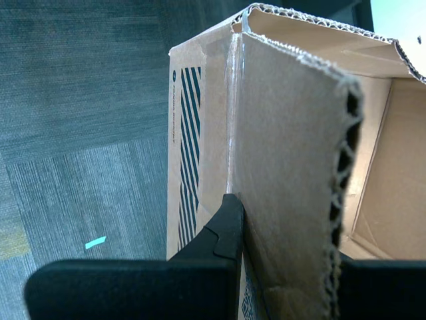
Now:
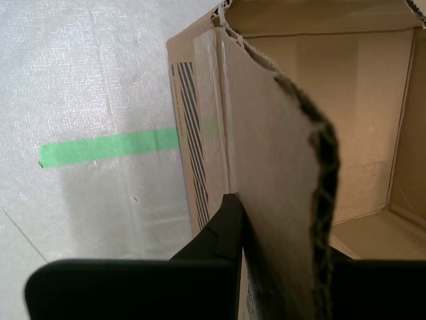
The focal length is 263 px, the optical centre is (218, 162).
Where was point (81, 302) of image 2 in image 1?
on the gripper
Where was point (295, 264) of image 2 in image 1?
on the gripper
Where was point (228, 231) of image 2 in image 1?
on the gripper
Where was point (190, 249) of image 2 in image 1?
on the gripper
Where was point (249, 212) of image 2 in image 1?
on the gripper
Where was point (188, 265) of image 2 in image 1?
on the gripper
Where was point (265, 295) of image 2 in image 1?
on the gripper
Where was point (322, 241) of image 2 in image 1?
on the gripper
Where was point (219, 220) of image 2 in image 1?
on the gripper
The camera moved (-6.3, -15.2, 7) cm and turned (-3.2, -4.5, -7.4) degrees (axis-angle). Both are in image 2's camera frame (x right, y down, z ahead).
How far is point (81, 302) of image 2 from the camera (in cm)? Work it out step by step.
Same point in image 1: it moves with the camera, so can't triangulate
Estimated depth ≈ 3.5 cm
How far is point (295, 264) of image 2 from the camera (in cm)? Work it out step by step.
Same point in image 1: it moves with the camera, so can't triangulate
Estimated depth ≈ 5.5 cm
